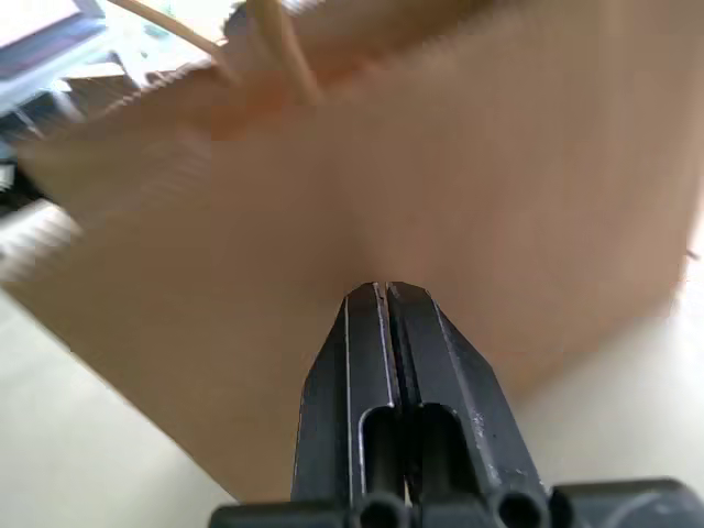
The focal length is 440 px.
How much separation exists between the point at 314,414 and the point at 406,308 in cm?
2.6

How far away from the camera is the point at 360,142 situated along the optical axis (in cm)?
8.3

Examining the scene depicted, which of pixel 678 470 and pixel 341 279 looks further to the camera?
pixel 678 470

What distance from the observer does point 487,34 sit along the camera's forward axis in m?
0.081

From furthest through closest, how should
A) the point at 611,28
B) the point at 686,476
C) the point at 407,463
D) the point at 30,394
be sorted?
the point at 30,394
the point at 686,476
the point at 611,28
the point at 407,463

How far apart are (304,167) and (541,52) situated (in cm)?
5.3

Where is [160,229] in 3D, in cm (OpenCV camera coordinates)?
(-3.4, -0.6, 7.8)

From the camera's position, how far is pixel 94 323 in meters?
0.083

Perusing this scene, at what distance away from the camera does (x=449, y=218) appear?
0.318 ft

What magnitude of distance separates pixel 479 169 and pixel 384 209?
0.074 feet

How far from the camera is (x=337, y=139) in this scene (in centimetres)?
8.1

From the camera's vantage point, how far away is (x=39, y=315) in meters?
0.079

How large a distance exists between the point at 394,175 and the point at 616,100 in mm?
56

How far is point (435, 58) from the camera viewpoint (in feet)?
0.262

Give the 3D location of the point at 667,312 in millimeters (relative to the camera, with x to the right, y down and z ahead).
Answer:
(125, 19, 168)

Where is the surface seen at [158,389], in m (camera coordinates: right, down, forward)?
(-0.041, 0.027, 0.093)

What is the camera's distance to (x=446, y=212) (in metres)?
0.096

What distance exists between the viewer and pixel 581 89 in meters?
0.093

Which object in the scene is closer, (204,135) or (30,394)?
(204,135)

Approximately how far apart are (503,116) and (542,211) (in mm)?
28

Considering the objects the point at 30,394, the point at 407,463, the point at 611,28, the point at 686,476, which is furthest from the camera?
the point at 30,394

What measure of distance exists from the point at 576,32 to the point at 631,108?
0.027 m
